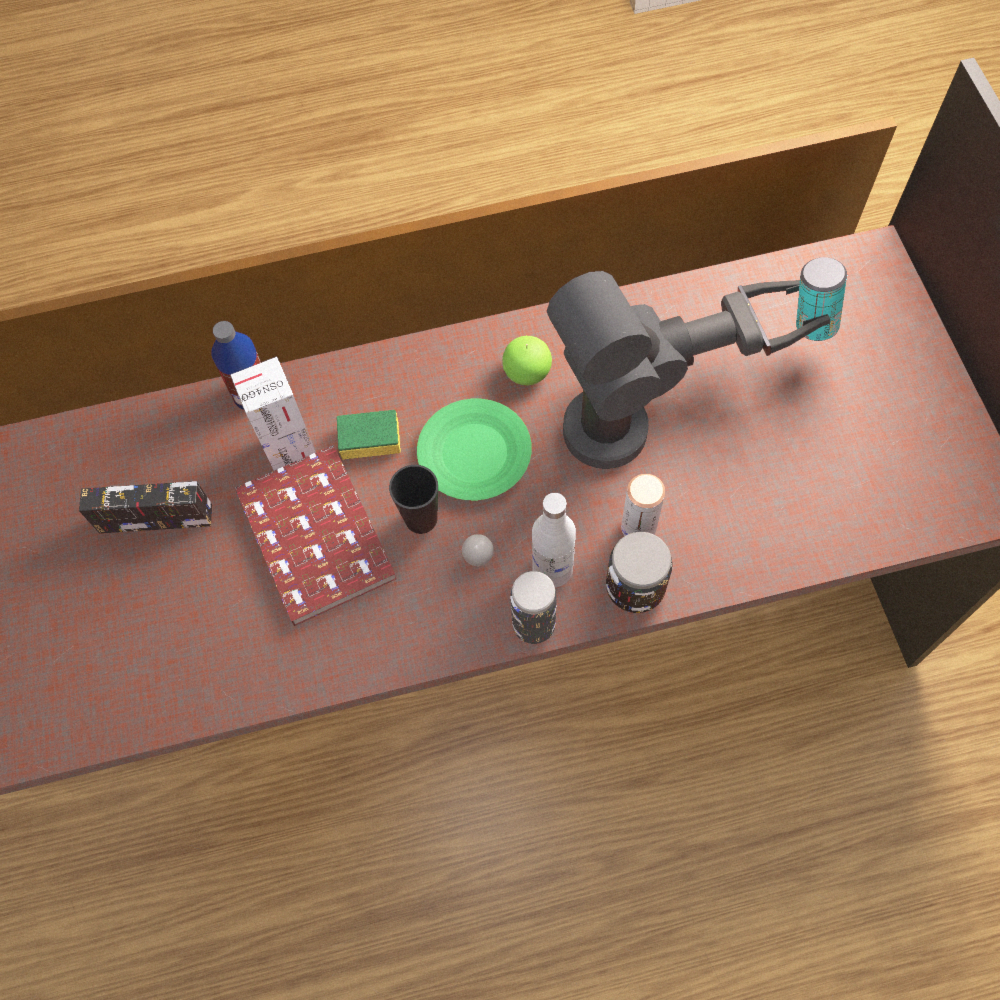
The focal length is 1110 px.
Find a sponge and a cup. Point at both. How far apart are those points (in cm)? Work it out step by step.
Sponge: pixel (368, 434), depth ≈ 170.8 cm
Cup: pixel (416, 493), depth ≈ 166.0 cm
Difference in the image plane ≈ 12.0 cm
Depth difference = 170.8 - 166.0 = 4.8 cm
Distance = sqrt(difference in the image plane^2 + depth difference^2) = sqrt(12.0^2 + 4.8^2) = 12.9 cm
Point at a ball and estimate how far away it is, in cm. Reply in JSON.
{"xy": [477, 550], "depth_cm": 161.0}
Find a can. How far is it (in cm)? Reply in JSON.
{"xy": [643, 504], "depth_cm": 153.6}
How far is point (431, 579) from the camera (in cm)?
164.1
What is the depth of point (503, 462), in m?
1.72
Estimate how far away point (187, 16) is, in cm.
313.1
